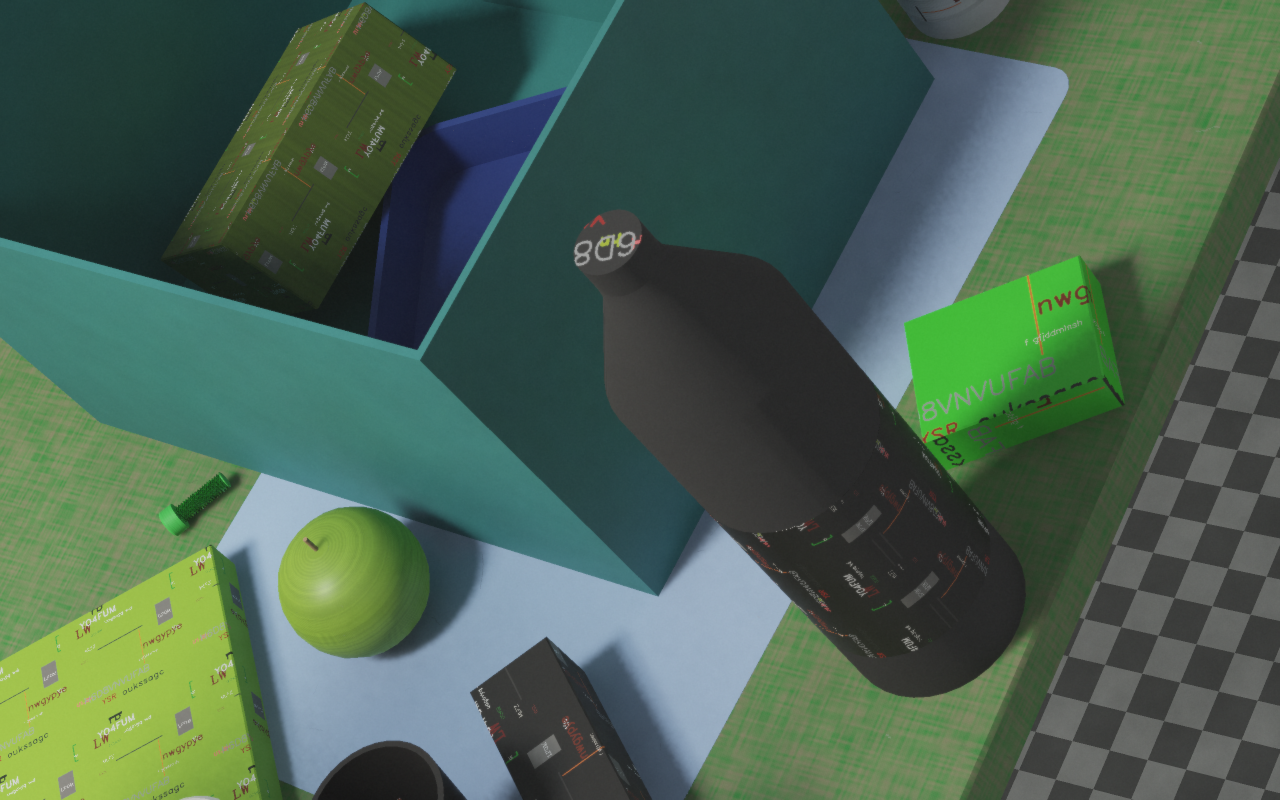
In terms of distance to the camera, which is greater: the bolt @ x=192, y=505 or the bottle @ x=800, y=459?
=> the bolt
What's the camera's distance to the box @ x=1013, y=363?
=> 1.62 m
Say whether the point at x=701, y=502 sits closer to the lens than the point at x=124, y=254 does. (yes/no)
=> yes
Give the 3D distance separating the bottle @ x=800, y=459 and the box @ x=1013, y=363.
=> 0.22 m
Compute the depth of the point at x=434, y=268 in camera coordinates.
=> 1.86 m
